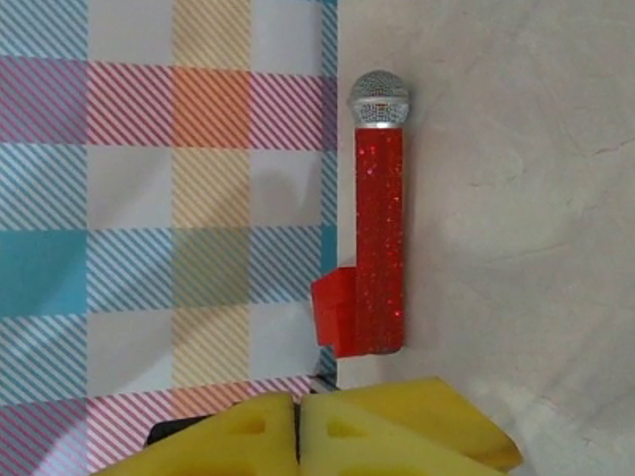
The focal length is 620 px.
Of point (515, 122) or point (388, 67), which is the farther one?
point (388, 67)

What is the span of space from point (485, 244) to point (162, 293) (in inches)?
14.68

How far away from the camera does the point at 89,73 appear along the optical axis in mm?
625

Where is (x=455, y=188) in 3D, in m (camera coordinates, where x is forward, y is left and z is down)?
(0.462, -0.101, -0.037)

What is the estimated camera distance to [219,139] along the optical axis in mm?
681

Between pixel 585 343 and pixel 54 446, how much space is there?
0.53 metres

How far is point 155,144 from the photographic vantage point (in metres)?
0.66

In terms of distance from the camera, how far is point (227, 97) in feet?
2.23

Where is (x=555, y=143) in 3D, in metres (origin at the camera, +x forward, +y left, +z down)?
(0.367, -0.139, -0.056)

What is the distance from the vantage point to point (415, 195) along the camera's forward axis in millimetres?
512

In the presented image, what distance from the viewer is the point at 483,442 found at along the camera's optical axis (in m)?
0.11

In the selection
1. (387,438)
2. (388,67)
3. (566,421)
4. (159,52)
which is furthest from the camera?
(159,52)

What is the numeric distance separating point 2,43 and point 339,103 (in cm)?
34.6

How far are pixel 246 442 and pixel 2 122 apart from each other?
24.38 inches

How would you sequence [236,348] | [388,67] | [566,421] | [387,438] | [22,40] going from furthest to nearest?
[236,348]
[22,40]
[388,67]
[566,421]
[387,438]

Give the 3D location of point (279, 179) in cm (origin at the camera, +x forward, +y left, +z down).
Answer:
(71.0, 4.4, -6.8)

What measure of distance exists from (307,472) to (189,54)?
0.65 metres

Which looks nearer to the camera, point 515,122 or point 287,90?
point 515,122

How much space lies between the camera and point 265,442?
0.08 m

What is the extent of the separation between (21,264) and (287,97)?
0.34 m

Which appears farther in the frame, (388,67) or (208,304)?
(208,304)

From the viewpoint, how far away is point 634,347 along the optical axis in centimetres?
32.5

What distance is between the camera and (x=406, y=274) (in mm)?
530
